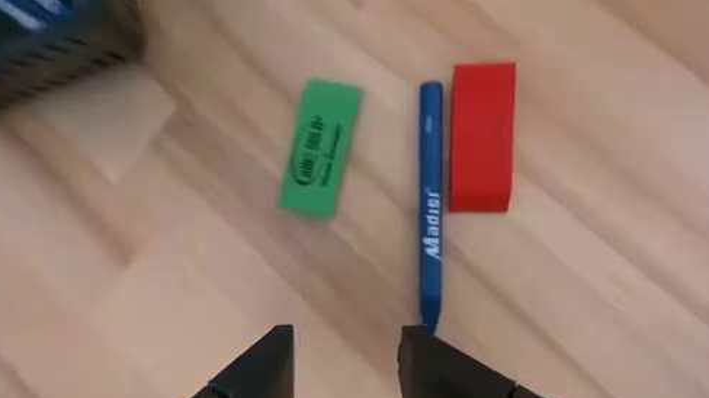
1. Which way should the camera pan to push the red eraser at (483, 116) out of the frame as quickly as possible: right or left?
left
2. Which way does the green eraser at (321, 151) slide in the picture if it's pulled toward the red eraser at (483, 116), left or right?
right
